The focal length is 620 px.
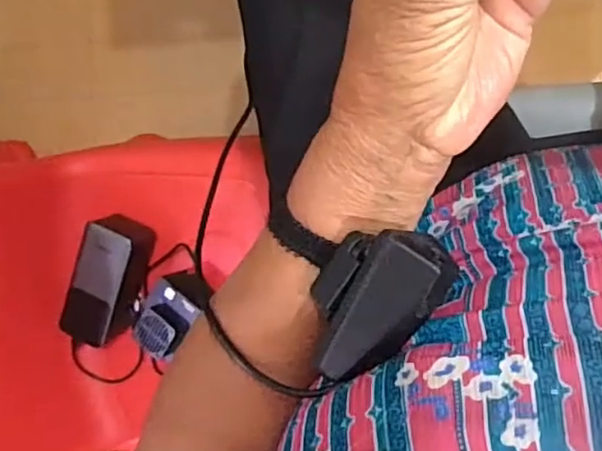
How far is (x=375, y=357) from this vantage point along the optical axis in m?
0.25

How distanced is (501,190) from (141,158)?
57.5 centimetres

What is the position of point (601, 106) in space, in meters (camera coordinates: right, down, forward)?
(0.235, -0.093, 0.457)

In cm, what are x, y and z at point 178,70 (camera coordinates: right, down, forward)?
(-19.2, -25.5, 106.5)

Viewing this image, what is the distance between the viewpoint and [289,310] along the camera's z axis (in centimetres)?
27.9

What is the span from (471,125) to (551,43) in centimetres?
64.1

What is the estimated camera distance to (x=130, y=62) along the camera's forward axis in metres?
1.06

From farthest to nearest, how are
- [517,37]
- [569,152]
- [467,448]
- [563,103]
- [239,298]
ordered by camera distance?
1. [563,103]
2. [569,152]
3. [239,298]
4. [517,37]
5. [467,448]

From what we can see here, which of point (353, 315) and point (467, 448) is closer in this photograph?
point (467, 448)

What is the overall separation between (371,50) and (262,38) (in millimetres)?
251

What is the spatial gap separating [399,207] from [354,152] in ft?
0.12

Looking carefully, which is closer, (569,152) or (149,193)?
(569,152)

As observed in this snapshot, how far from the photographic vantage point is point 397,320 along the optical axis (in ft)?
0.79

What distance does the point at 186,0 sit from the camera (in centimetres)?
103.3

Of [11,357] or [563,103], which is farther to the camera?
[11,357]

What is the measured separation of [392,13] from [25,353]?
680mm

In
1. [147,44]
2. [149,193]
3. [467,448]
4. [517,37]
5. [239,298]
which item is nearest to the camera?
[467,448]

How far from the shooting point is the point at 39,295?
75.7 cm

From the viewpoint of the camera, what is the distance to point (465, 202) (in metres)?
0.34

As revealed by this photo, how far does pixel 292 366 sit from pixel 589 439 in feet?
0.46

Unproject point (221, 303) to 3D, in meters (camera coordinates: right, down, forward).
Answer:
(-0.035, 0.037, 0.303)

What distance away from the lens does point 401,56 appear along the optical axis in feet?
0.70

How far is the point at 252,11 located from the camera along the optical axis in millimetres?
453
